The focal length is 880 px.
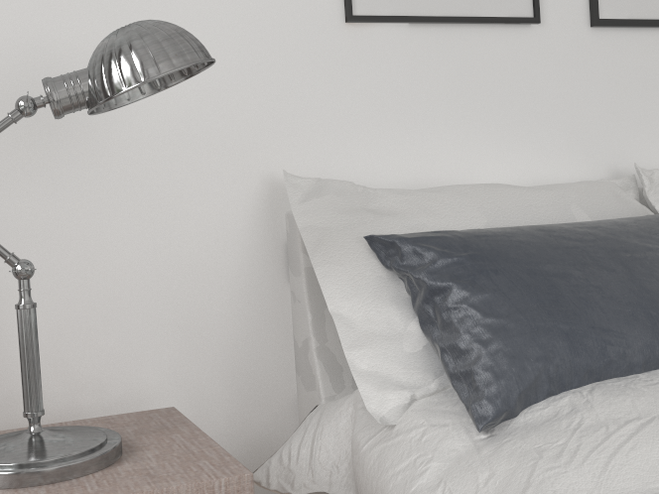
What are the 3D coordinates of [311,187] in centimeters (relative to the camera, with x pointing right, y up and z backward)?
(-4, 13, -195)

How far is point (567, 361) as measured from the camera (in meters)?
1.52

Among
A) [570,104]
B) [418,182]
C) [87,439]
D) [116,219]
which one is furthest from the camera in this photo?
[570,104]

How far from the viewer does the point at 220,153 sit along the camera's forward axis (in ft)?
6.51

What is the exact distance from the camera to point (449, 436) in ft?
4.86

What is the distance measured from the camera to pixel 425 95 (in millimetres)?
2186

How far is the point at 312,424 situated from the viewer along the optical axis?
183cm

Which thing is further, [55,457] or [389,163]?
[389,163]

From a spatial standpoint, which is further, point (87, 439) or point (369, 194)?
point (369, 194)

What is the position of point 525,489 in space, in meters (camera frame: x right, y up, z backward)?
(0.28, -0.34, -1.27)

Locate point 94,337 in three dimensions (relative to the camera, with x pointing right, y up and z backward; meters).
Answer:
(-0.51, -0.20, -1.88)

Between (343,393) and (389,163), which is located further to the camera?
(389,163)

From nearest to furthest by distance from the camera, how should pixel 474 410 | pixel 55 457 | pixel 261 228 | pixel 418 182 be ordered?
pixel 55 457 < pixel 474 410 < pixel 261 228 < pixel 418 182

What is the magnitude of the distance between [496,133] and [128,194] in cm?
95

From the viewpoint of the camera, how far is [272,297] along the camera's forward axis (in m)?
2.04

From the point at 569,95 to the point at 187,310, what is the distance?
1160mm

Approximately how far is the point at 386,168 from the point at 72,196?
75cm

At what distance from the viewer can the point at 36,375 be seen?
53.9 inches

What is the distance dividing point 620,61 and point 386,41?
70 centimetres

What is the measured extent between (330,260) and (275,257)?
28 centimetres

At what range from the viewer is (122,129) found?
190 centimetres

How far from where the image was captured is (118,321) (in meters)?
1.90

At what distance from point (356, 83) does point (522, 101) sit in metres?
0.47
